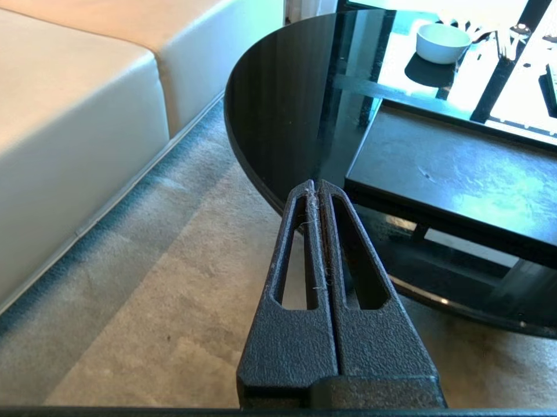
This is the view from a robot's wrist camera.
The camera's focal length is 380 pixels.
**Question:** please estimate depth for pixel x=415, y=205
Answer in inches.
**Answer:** 19.7

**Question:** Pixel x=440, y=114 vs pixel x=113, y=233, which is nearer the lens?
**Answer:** pixel x=440, y=114

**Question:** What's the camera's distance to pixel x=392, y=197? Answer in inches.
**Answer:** 19.9

